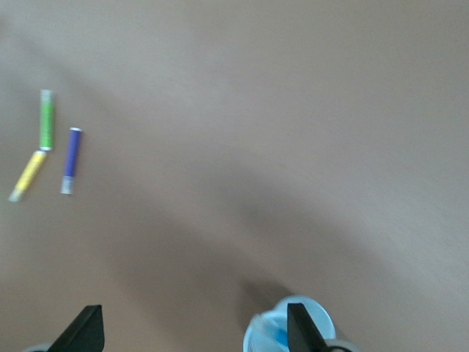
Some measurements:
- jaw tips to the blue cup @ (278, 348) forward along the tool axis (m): 0.212
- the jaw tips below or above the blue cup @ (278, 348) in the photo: above
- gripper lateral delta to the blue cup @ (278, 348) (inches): 3.7 right
